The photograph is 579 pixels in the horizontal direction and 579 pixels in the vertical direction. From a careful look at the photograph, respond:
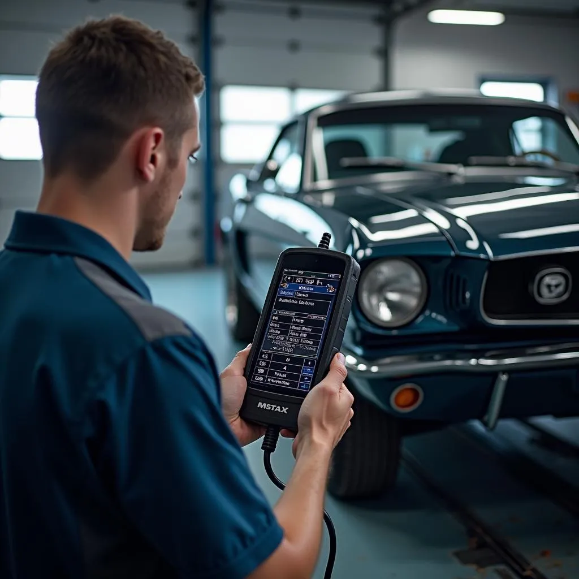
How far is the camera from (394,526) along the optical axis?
2463 millimetres

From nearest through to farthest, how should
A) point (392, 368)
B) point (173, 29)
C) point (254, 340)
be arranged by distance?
point (254, 340) → point (392, 368) → point (173, 29)

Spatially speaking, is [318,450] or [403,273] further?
[403,273]

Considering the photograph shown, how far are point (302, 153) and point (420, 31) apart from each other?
348 inches

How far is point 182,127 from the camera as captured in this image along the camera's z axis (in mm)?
976

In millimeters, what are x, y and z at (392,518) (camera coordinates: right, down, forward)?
(370, 825, 2520)

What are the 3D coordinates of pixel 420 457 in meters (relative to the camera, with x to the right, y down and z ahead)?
(0.58, 0.74, 3.06)

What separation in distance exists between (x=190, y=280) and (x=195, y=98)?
25.0 ft

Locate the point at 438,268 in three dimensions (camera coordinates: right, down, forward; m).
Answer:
(0.49, -0.07, 2.28)

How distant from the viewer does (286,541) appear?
90cm

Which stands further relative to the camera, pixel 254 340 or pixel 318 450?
pixel 254 340

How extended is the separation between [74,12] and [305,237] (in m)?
8.18

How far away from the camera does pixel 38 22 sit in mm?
9250

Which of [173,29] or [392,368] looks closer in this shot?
[392,368]

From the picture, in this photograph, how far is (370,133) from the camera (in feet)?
35.0

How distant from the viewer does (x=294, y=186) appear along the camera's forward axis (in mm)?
3424

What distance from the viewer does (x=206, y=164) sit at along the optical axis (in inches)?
401

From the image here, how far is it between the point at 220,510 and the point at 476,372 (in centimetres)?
151

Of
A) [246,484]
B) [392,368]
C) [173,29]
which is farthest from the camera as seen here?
[173,29]

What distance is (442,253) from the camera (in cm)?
221

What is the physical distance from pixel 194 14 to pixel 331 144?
7355 millimetres

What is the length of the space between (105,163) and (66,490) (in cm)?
41

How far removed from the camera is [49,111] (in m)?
0.90
